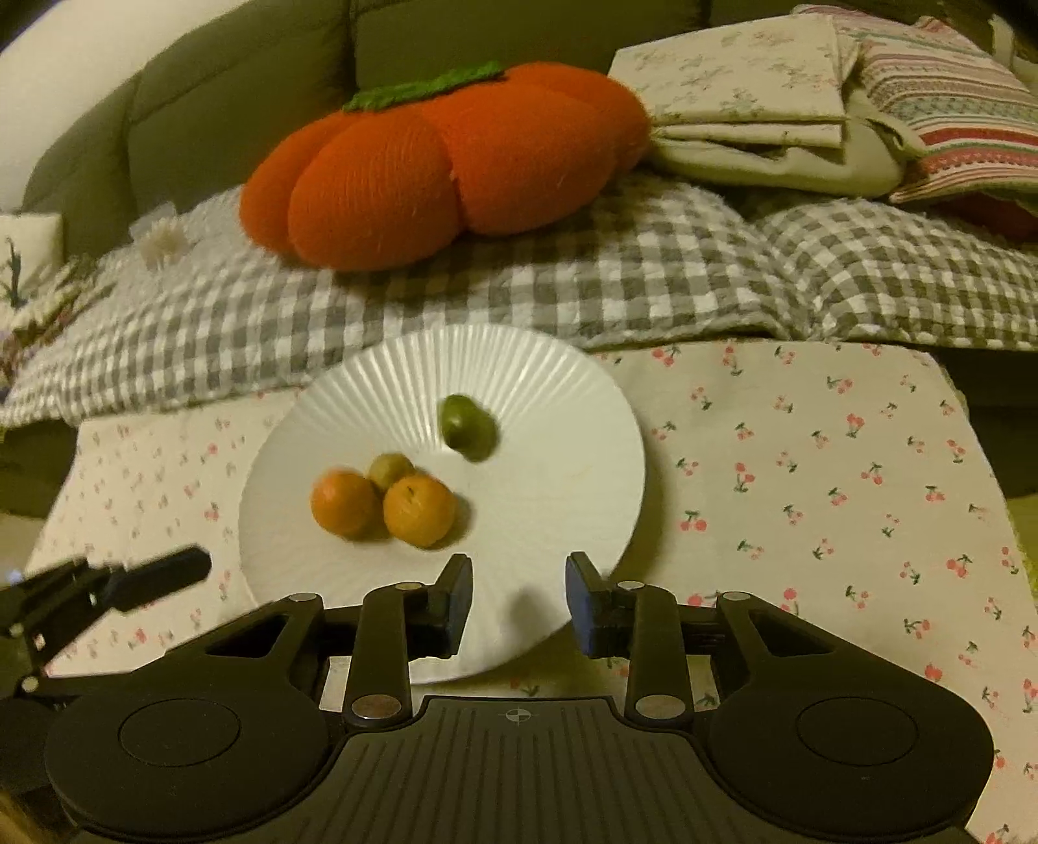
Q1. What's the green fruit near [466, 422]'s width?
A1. Maybe 40 millimetres.

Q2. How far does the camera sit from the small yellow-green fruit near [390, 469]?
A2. Roughly 255 millimetres from the viewpoint.

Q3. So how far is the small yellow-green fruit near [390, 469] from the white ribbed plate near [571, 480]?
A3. Estimated: 97 millimetres.

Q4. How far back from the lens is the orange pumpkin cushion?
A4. 272 millimetres.

